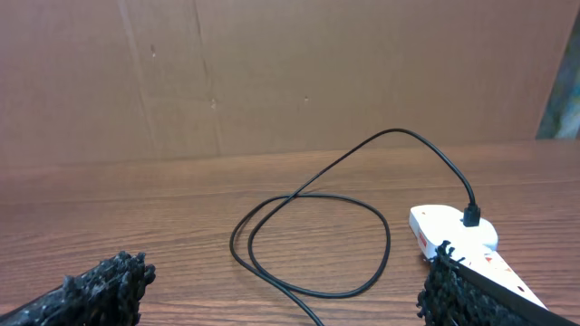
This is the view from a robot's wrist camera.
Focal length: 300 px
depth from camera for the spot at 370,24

0.53 m.

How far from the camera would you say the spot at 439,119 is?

0.60 m.

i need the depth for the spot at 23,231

0.45 m.

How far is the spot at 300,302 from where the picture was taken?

0.29 m.

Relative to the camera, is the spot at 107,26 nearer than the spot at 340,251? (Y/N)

N.

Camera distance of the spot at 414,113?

0.60 m.

